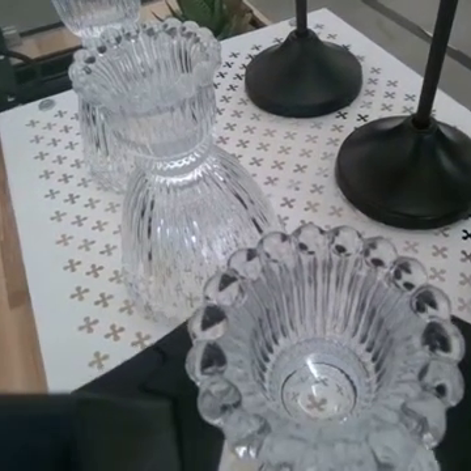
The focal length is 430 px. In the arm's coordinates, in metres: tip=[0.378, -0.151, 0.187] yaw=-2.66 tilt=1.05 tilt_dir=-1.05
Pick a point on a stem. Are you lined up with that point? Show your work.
Stem: at (441, 21)
Where the gripper would land if lowered straight down: (319, 376)
Error right in the picture ≈ 0.045 m
Error up in the picture ≈ 0.092 m
Picture right, in the arm's axes = (cos(yaw), sin(yaw)) = (cos(-2.66), sin(-2.66)) = (-0.886, -0.463)
Picture up, in the arm's axes = (-sin(yaw), cos(yaw)) = (0.463, -0.886)
Move = error right * picture right + error up * picture up = 0.045 * (-0.886, -0.463) + 0.092 * (0.463, -0.886) = (0.003, -0.102) m
Target = tip + move = (0.378, -0.151) + (0.003, -0.102) = (0.381, -0.253) m
Distance to move = sqrt(0.003^2 + (-0.102)^2) = 0.102 m
Lined up (within 0.02 m)? 0.102 >= 0.02, so no
